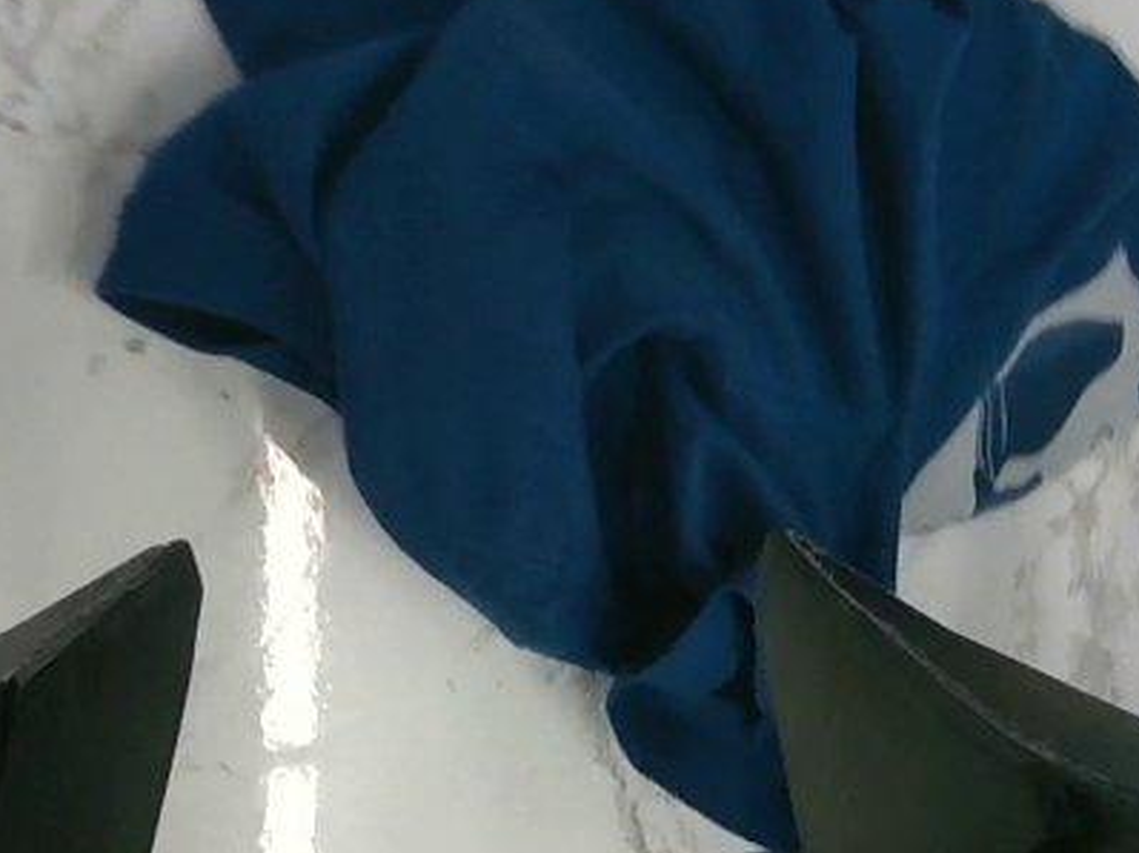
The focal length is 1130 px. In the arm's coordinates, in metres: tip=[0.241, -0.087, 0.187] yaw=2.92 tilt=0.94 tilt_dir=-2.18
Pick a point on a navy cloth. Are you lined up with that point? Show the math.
Navy cloth: at (662, 176)
Spot straight below the gripper: (187, 475)
Gap right in the picture ≈ 0.122 m
Gap up in the picture ≈ 0.082 m
Picture right, in the arm's axes = (cos(yaw), sin(yaw)) = (cos(2.92), sin(2.92)) = (-0.976, 0.220)
Picture up, in the arm's axes = (-sin(yaw), cos(yaw)) = (-0.220, -0.976)
Move = gap right × picture right + gap up × picture up = 0.122 × (-0.976, 0.220) + 0.082 × (-0.220, -0.976) = (-0.137, -0.053) m
Target = tip + move = (0.241, -0.087) + (-0.137, -0.053) = (0.104, -0.140) m
Length of the move = √((-0.137)² + (-0.053)²) = 0.147 m
Lined up (within 0.02 m)? 0.147 ≥ 0.02, so no
